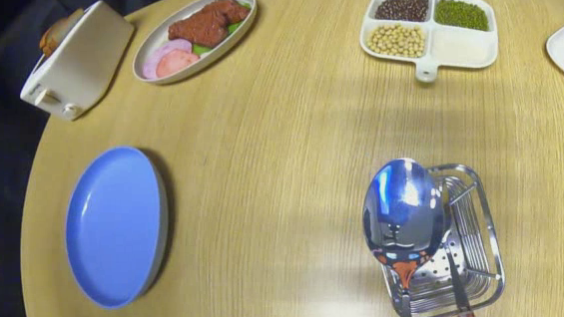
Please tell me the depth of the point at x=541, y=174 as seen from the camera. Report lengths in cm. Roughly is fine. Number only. 24
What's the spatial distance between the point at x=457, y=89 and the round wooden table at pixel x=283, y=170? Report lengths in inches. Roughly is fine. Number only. 8
